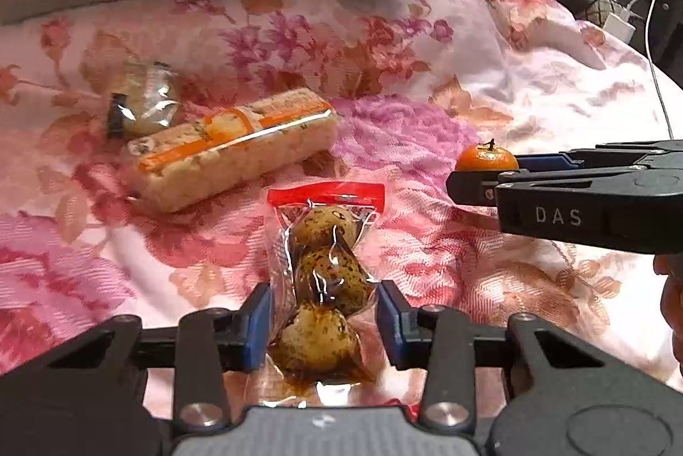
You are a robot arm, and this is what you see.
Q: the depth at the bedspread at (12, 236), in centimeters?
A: 17.3 centimeters.
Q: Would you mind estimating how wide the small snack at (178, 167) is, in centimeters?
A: 4.1 centimeters.
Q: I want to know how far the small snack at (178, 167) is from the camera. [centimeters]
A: 19.8 centimeters.
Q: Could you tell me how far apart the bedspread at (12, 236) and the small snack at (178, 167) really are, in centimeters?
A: 10.1 centimeters.
